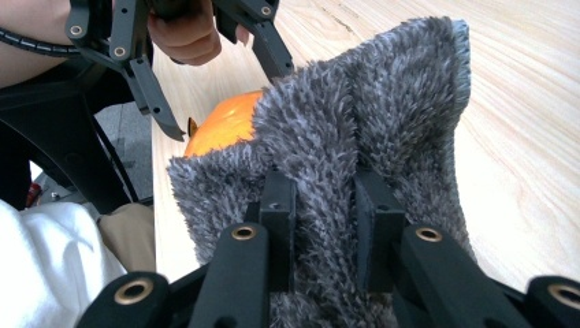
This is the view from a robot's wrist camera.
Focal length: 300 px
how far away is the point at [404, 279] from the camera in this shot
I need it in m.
It's 0.068m away.
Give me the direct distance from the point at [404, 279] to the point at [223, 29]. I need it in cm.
Roughly 17.6cm in a straight line.
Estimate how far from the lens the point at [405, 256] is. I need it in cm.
The camera is 6.6cm from the point at [405, 256].
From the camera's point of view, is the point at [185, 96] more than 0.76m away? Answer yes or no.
No
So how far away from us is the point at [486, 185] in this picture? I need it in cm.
Maybe 20.5cm.
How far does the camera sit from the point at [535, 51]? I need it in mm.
Roughly 283mm.
